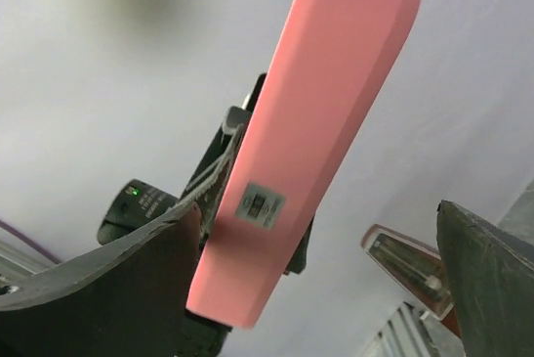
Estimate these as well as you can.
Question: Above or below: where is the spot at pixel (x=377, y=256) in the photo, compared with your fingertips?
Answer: below

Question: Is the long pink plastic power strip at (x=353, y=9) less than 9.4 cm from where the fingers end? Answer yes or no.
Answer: yes

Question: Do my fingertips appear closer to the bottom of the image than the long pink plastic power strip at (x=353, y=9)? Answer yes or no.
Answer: yes

